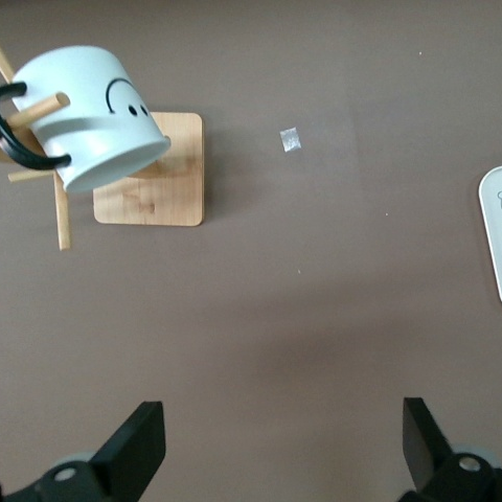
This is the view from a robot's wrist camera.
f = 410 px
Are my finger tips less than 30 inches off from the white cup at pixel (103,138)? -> Yes
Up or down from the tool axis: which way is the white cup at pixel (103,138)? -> Up
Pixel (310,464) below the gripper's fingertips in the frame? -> Yes
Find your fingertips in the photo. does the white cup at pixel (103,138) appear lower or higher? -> Higher
